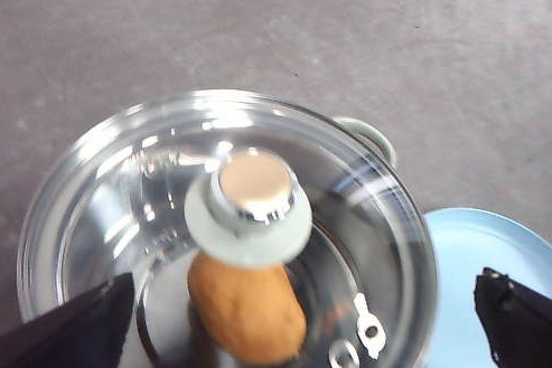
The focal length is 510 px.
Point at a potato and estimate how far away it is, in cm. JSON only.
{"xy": [246, 310], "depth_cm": 31.6}
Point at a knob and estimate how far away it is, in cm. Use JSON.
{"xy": [249, 207], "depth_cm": 25.8}
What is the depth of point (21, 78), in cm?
52.6
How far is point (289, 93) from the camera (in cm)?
59.1
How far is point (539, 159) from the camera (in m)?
0.607
